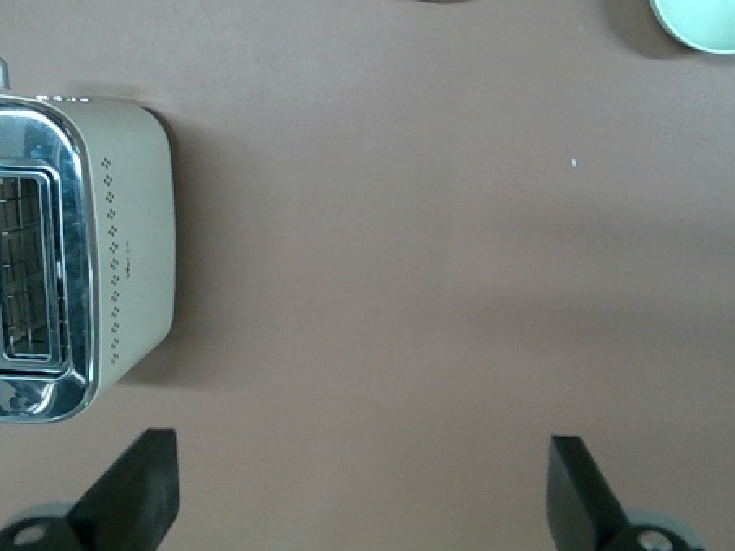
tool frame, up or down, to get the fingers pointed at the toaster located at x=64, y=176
In the gripper's frame, the vertical direction toward the toaster located at x=64, y=176 is up.

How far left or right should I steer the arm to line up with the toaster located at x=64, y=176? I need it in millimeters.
Roughly 234 mm to the left for the toaster located at x=64, y=176.

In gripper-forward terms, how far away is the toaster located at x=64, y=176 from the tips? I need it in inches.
Looks like 11.5 in.

